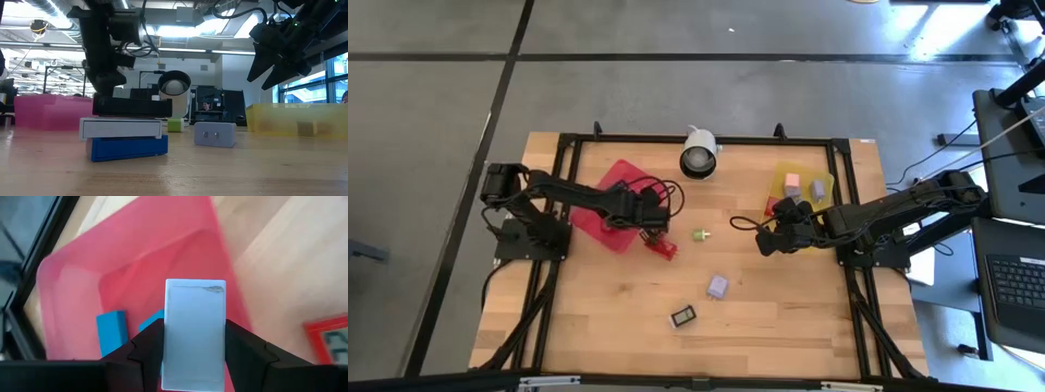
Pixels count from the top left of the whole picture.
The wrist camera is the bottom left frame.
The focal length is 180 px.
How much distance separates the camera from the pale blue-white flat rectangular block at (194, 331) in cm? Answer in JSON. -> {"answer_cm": 9.8}
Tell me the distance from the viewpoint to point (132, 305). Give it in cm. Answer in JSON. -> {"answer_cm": 21.0}
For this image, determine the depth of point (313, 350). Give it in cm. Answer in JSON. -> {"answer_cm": 13.5}
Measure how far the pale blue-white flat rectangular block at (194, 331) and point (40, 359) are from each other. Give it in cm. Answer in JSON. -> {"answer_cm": 29.2}
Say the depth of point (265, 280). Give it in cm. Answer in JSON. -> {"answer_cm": 15.1}
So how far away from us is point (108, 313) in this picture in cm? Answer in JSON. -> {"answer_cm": 20.5}
